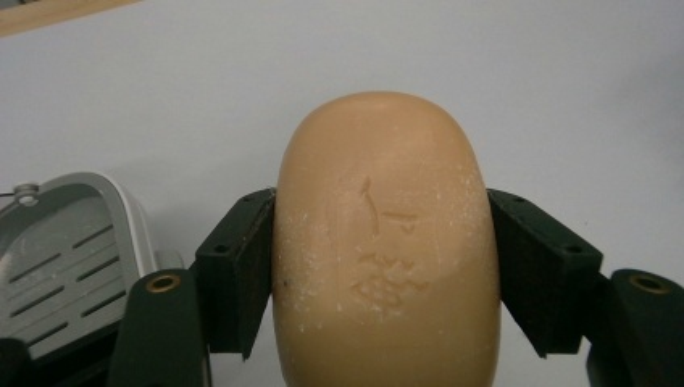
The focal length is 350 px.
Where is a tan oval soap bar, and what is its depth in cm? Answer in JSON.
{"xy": [386, 270], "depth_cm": 7.0}
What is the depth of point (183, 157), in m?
0.22
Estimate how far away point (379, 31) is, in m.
0.29
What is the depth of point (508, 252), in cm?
8.1
